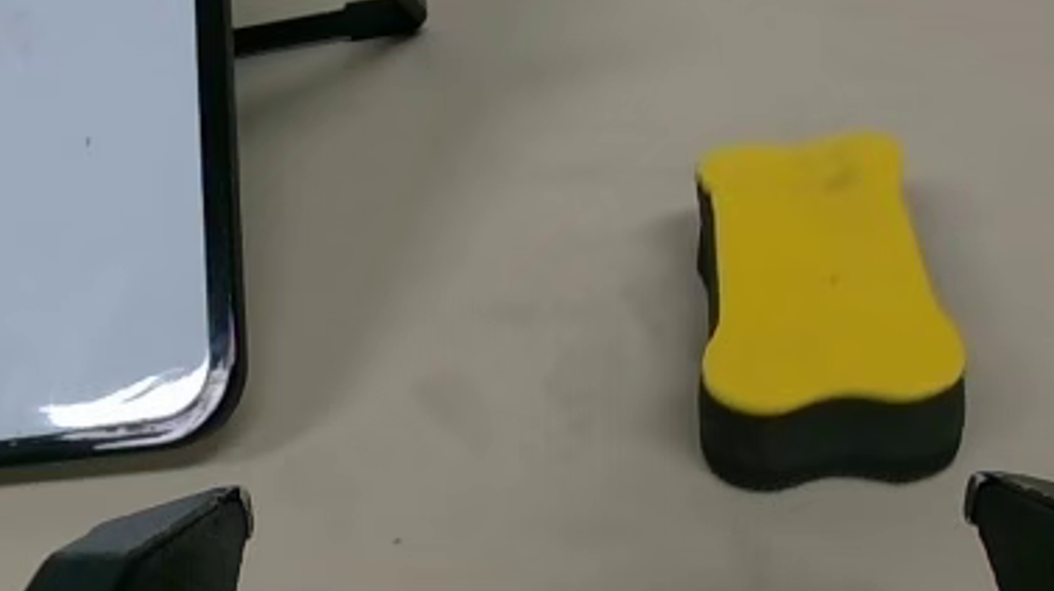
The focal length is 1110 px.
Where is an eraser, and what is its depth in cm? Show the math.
Location: (829, 310)
Edge pixels: (709, 319), (942, 304)
Size in pixels = √((942 - 709)² + (319 - 304)²) = 233 px
Physical size ≈ 3.3 cm
Depth = focal length · physical size / size in pixels = 1110 · 3.3 / 233 = 15.7 cm
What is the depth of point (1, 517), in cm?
19.1
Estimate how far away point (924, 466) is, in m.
0.156
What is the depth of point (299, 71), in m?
0.246
